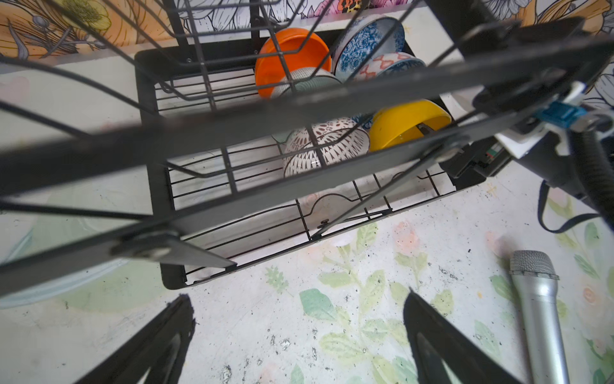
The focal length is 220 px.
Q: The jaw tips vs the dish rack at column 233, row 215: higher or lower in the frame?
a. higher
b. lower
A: b
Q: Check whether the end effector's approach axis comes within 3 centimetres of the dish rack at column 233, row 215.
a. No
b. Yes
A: a
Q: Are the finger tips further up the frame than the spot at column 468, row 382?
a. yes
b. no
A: a
